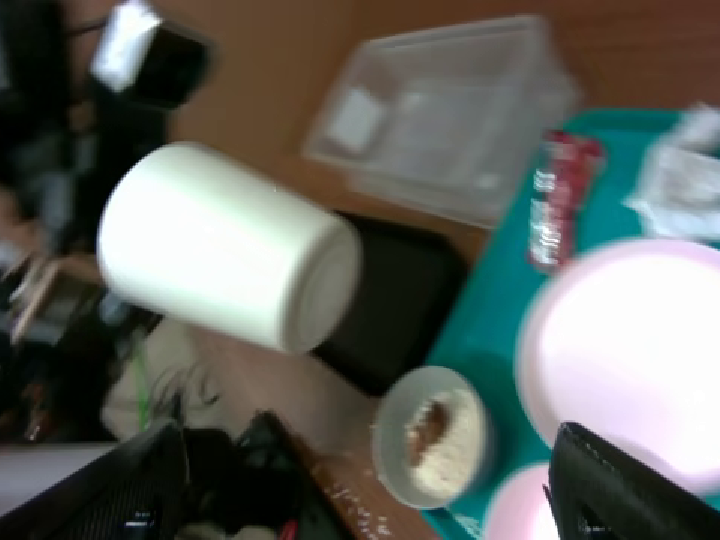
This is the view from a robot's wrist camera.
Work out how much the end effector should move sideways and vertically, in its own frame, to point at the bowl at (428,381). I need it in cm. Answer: Right by 5.7 cm, down by 21.8 cm
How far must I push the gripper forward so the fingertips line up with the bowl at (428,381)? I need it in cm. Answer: Around 30.4 cm
